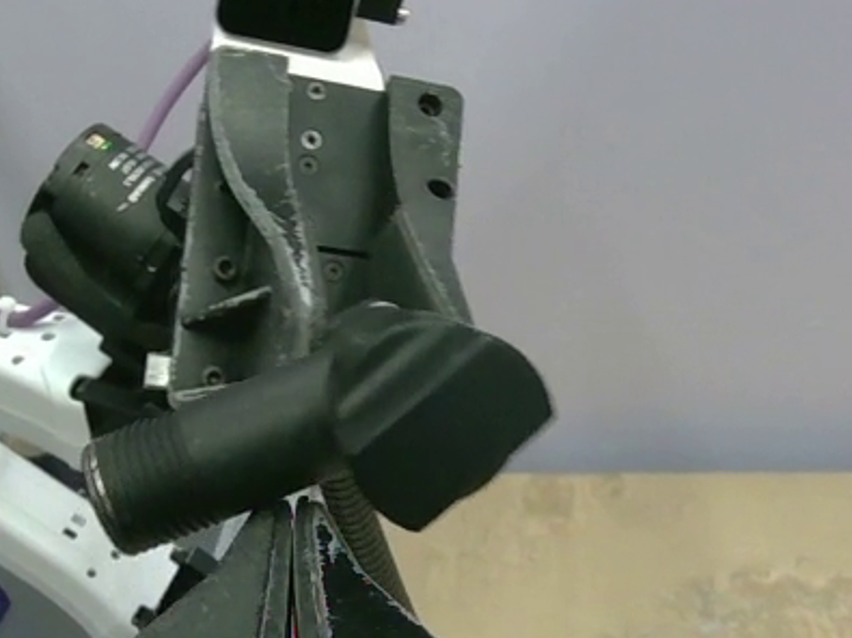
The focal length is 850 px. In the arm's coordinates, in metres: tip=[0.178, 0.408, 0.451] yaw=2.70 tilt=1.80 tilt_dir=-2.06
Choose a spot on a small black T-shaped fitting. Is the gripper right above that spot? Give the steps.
Small black T-shaped fitting: pixel (305, 434)
Going straight down, the gripper lands: below the image
Error right in the image: about 0.005 m
Error up in the image: about -0.004 m
Image right, in the arm's axes = (cos(yaw), sin(yaw)) = (cos(2.70), sin(2.70)) = (-0.904, 0.427)
Image up, in the arm's axes = (-sin(yaw), cos(yaw)) = (-0.427, -0.904)
Move = error right * image right + error up * image up = 0.005 * (-0.904, 0.427) + (-0.004) * (-0.427, -0.904) = (-0.003, 0.006) m
New position = tip + move = (0.178, 0.408) + (-0.003, 0.006) = (0.175, 0.414) m
Length of the move = sqrt((-0.003)^2 + 0.006^2) = 0.007 m
Lined up (within 0.02 m)? 0.007 < 0.02, so yes
